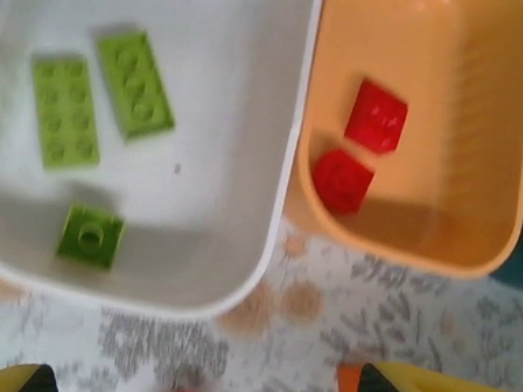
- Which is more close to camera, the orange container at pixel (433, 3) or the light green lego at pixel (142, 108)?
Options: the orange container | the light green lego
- the light green lego
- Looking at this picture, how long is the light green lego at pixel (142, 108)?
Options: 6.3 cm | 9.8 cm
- 6.3 cm
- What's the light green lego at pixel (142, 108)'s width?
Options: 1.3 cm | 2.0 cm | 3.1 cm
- 3.1 cm
